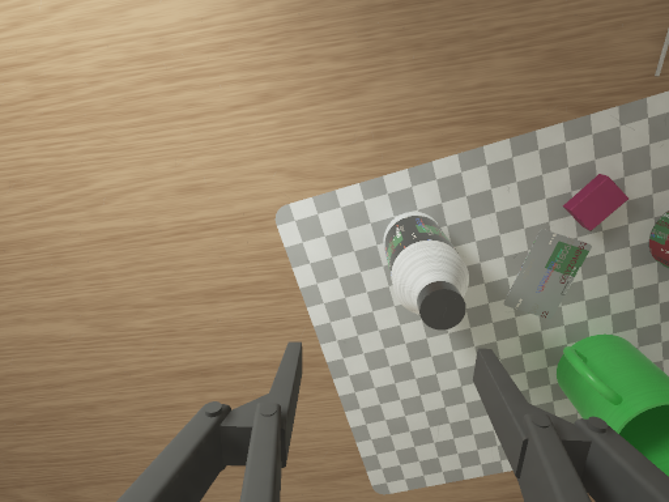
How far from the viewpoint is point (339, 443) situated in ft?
1.647

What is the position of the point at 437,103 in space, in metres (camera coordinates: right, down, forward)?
(0.090, -0.130, 0.369)

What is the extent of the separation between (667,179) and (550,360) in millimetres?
207

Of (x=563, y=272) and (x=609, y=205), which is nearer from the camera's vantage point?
(x=609, y=205)

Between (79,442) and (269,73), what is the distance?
49.4 centimetres

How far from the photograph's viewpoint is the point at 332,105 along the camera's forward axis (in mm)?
373

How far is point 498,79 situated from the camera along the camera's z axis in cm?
36.1

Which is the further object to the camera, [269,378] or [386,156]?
[269,378]

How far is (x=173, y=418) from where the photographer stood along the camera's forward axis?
1.640ft

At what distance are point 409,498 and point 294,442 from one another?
16.5 centimetres

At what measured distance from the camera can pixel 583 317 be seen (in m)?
0.433

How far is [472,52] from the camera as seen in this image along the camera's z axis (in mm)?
355

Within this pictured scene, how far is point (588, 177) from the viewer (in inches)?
15.15

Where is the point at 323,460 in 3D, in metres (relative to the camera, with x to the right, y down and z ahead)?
(-0.014, 0.256, 0.512)

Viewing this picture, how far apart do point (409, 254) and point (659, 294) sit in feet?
0.971

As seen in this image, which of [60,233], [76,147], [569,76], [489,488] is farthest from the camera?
[489,488]

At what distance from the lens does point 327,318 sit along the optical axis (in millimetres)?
445

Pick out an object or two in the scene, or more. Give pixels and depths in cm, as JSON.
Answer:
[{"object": "mug", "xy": [626, 394], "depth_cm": 36.3}, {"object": "card", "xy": [546, 273], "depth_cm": 41.7}, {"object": "block", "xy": [596, 201], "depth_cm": 37.6}, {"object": "bottle", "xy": [426, 269], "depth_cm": 29.3}]
